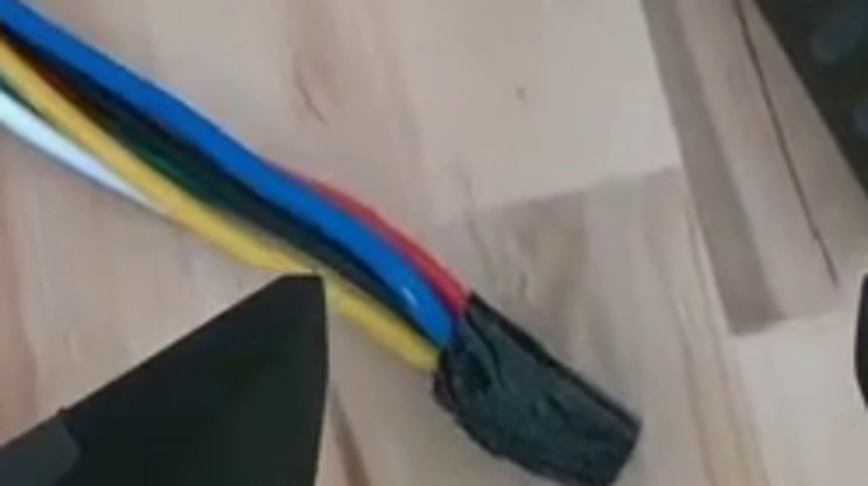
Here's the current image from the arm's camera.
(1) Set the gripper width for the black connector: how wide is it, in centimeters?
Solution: Roughly 1.9 cm.
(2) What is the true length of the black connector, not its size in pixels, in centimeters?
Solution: Roughly 3.6 cm.
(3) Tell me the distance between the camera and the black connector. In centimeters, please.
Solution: Roughly 18.5 cm.
